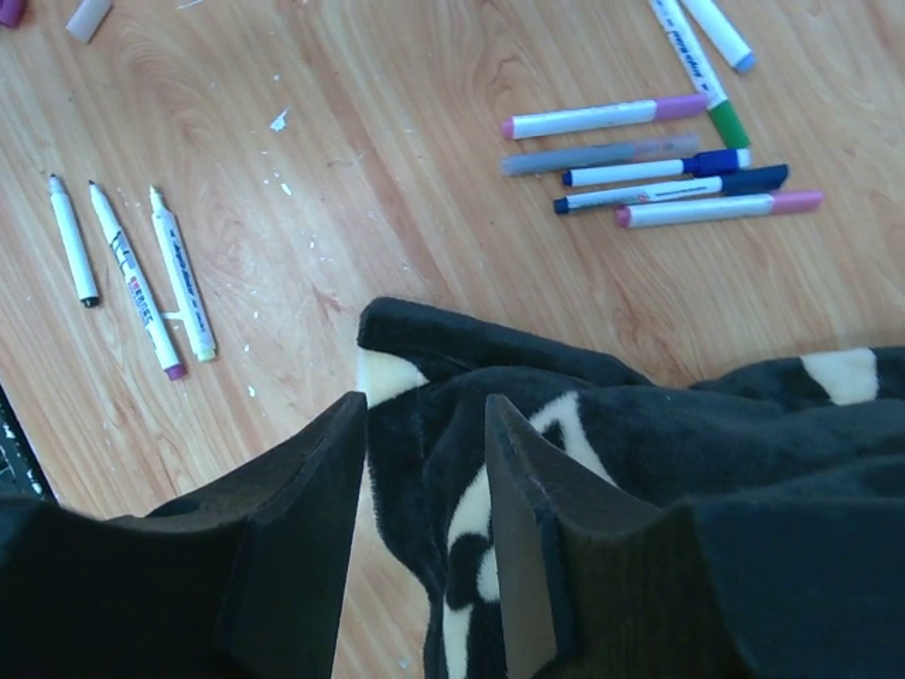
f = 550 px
How far must you still advance to be level with the pink-purple cap at (689, 105) (cm)? Answer in JSON. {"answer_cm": 23.8}
left or right of the gripper, the pink-purple cap at (689, 105)? Answer in JSON. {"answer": "right"}
